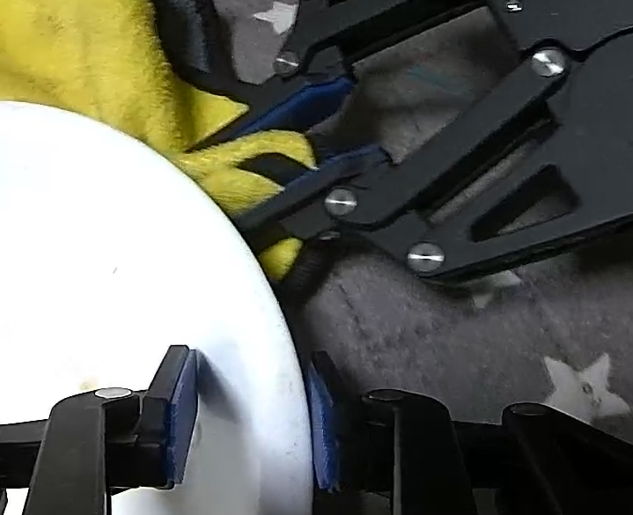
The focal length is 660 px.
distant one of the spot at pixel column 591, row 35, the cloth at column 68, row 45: the cloth at column 68, row 45
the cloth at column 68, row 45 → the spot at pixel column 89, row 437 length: 15.5 cm
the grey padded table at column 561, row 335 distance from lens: 19.0 cm
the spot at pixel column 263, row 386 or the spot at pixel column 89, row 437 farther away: the spot at pixel column 263, row 386
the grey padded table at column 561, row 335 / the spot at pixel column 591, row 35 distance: 9.1 cm
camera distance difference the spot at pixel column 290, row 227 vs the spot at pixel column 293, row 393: 3.9 cm
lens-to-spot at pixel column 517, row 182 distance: 14.2 cm
